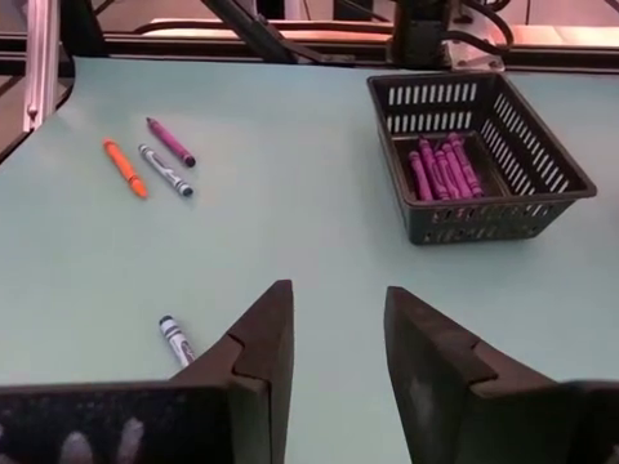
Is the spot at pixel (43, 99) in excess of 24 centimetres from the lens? yep
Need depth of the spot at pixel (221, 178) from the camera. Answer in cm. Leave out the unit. 33.8
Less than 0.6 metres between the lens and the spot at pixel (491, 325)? yep
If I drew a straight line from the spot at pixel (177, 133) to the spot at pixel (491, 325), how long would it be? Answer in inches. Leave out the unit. 12.0
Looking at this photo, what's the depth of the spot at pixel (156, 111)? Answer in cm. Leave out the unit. 40.8
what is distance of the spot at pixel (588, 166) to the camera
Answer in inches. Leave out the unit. 13.4
